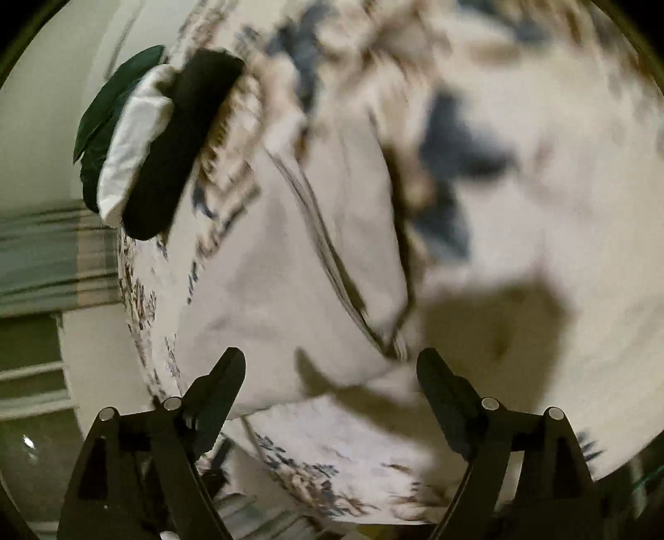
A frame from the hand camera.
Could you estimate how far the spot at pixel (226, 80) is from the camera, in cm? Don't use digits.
Twenty-four centimetres.
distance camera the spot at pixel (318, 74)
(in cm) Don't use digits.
Seventeen centimetres.
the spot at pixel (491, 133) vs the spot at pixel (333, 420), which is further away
The spot at pixel (333, 420).
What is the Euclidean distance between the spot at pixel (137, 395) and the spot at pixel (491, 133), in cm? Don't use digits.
One hundred eighty-five centimetres.
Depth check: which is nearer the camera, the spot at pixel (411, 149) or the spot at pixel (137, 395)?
The spot at pixel (411, 149).
